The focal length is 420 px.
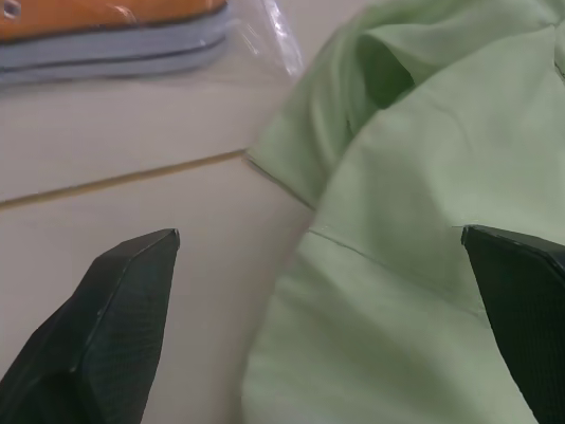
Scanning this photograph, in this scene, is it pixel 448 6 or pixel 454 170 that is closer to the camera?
pixel 454 170

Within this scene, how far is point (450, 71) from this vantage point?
0.13 meters

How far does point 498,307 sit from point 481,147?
5.5 cm

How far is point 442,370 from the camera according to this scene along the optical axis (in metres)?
0.10

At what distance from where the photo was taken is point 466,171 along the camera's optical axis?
0.382 ft

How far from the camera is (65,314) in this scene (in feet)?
0.20

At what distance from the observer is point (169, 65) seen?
21.2 cm

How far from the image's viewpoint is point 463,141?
11.6 cm

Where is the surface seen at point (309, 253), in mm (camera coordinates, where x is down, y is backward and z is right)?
(10, -99, 6)

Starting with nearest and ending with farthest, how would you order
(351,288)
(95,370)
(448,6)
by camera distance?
1. (95,370)
2. (351,288)
3. (448,6)

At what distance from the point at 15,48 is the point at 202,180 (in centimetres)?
10.3

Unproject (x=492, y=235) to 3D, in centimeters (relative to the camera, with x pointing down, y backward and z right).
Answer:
(0.5, -8.9, 4.4)

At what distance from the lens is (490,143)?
12.5 centimetres

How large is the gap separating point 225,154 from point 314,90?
1.96 inches

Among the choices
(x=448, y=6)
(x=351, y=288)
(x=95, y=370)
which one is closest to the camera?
(x=95, y=370)

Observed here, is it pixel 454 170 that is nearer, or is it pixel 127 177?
pixel 454 170

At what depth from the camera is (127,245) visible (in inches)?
3.26

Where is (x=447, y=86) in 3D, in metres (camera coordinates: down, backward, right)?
(-0.037, -0.122, 0.048)

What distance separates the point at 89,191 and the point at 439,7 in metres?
0.15

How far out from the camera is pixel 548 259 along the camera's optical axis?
0.235ft

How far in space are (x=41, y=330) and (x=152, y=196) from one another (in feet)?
0.38

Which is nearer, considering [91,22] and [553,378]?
[553,378]
